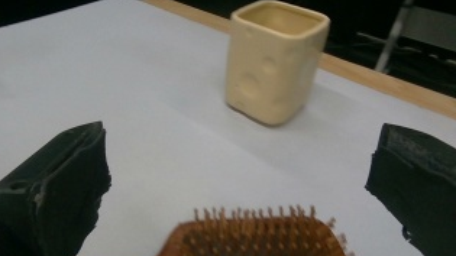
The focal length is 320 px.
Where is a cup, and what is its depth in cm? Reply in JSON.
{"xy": [259, 41], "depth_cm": 30.1}
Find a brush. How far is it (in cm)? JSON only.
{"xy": [242, 252], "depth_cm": 21.3}
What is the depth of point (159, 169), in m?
0.30
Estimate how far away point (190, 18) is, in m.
0.62
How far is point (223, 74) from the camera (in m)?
0.44
